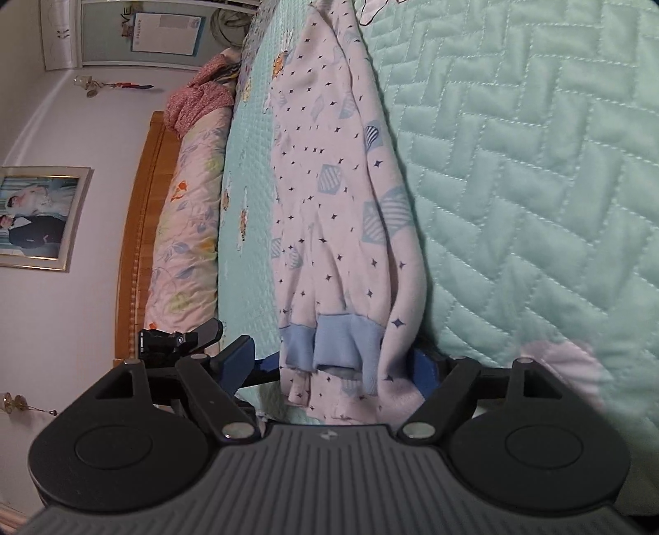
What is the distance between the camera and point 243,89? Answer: Maybe 1.010 m.
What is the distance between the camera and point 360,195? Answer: Maybe 0.173 m.
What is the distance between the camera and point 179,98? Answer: Maybe 1.272 m.
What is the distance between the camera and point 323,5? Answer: Maybe 0.244 m.
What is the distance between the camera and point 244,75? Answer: Maybe 1.095 m.
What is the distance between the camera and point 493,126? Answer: Maybe 0.103 m.
